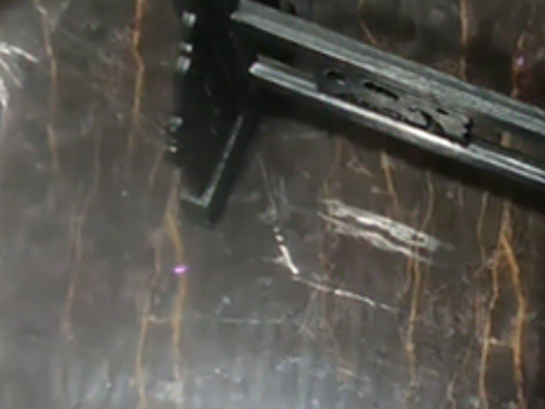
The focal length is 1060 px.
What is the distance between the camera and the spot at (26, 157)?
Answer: Around 485 mm
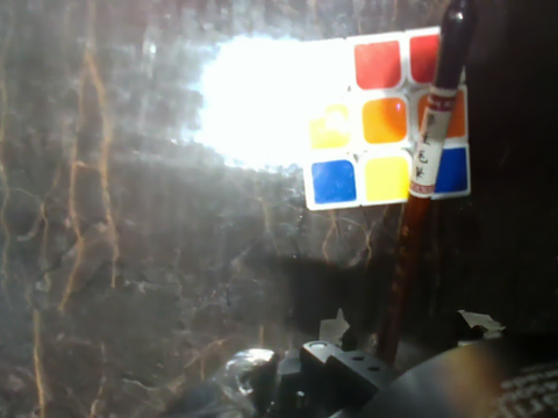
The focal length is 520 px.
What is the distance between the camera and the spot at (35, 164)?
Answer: Around 242 mm
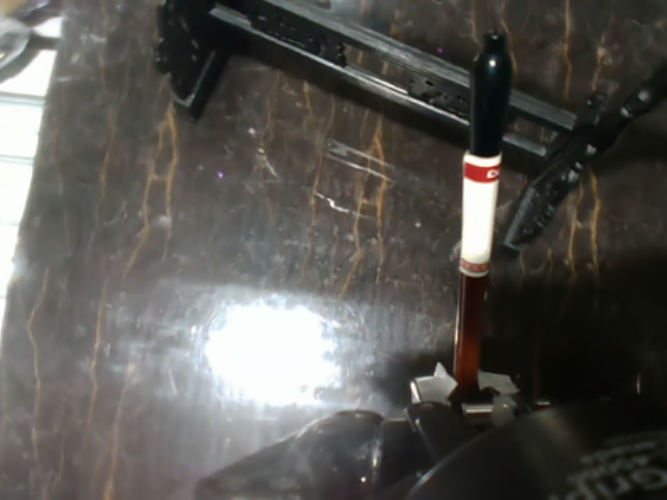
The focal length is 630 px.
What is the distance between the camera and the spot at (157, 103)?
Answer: Around 450 mm
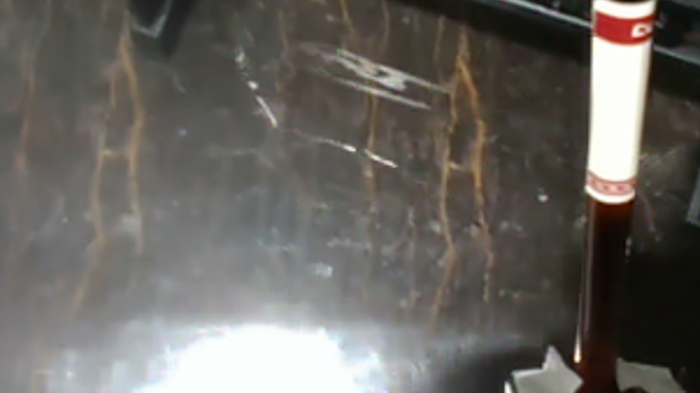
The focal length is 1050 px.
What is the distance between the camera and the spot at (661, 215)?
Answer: Around 442 mm
